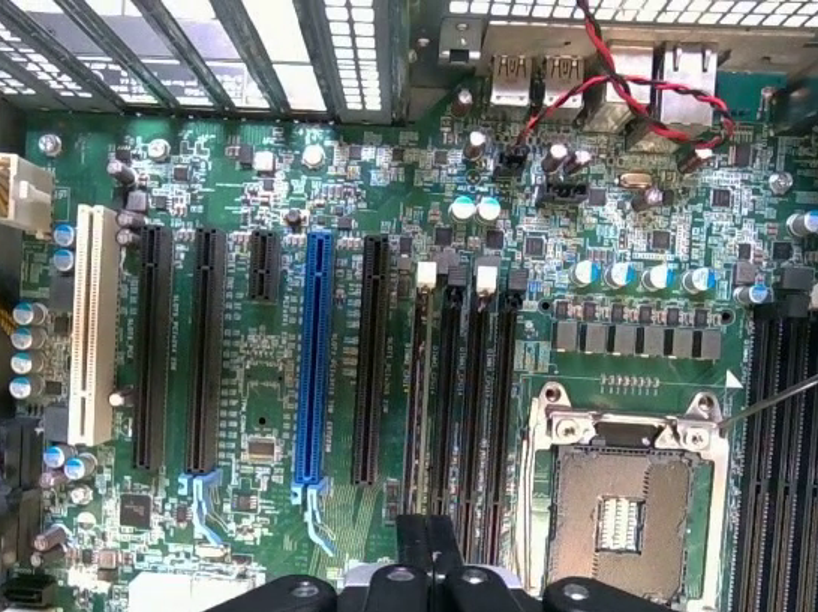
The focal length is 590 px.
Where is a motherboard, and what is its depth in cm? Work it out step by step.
Pixel: (313, 332)
Endpoints: (14, 391), (759, 347)
Size in the image = √((759 - 14)² + (391 - 347)²) = 746 px
Real size ≈ 27.5 cm
Depth = focal length · real size / size in the image = 590 · 27.5 / 746 = 21.7 cm
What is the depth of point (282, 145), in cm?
21.9
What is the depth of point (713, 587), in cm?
21.8
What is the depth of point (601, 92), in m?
0.191
